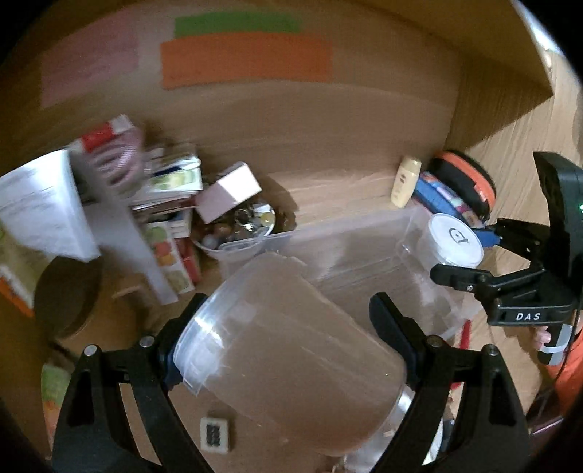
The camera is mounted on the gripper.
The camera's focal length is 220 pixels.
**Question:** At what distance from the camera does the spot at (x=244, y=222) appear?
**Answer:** 10.0 inches

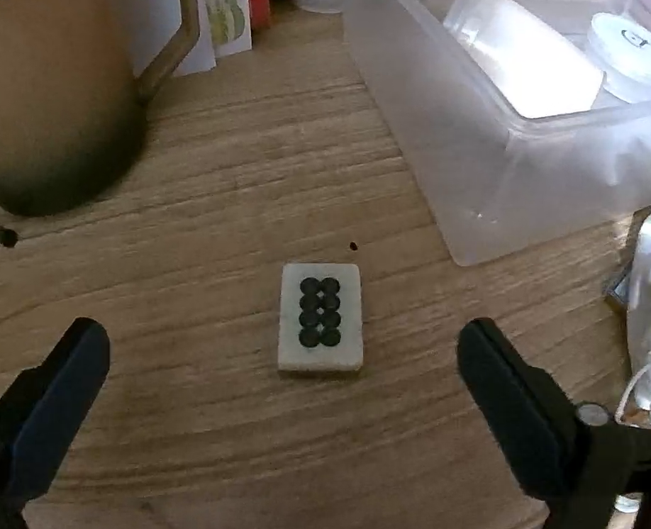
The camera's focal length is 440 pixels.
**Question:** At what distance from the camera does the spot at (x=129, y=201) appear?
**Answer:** 6.6 inches

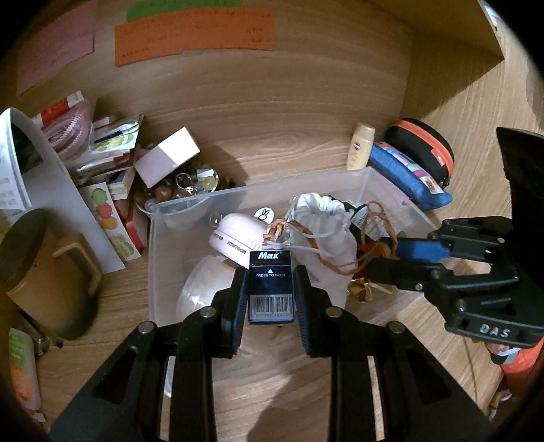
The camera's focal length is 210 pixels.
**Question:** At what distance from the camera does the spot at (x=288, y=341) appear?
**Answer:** 6.3 inches

